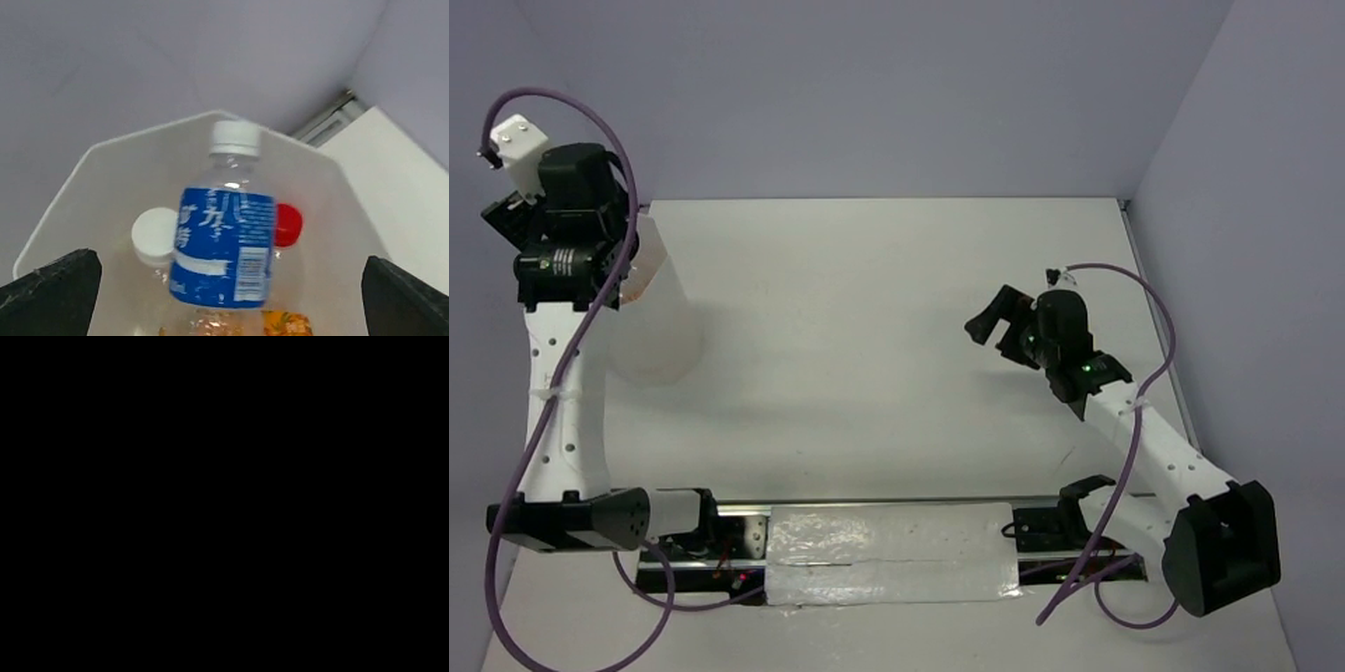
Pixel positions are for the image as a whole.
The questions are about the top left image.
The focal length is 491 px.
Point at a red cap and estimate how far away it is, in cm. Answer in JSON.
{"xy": [286, 226], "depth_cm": 38.5}
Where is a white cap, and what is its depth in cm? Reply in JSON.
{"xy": [152, 233], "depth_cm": 34.2}
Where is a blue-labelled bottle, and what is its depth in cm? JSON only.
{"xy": [222, 246], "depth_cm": 27.1}
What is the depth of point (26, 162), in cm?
34.4
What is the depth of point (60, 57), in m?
0.293
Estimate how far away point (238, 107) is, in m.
0.517
